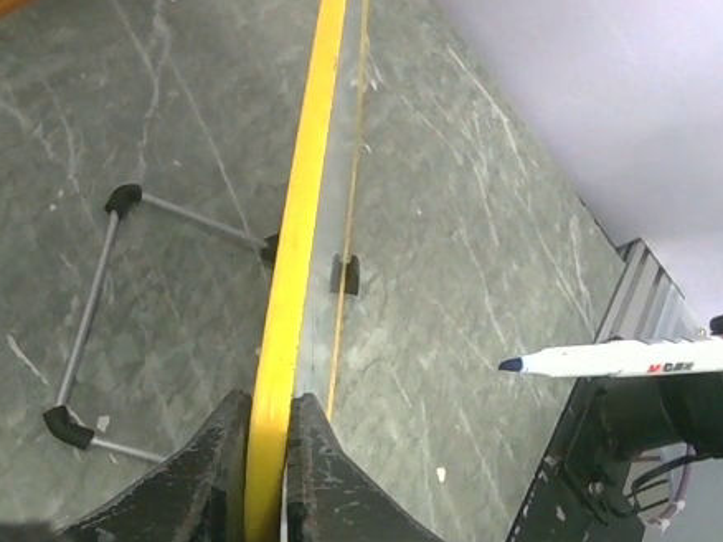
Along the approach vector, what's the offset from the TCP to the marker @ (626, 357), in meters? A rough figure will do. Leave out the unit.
0.03
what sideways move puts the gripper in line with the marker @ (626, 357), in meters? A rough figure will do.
right: 0.09
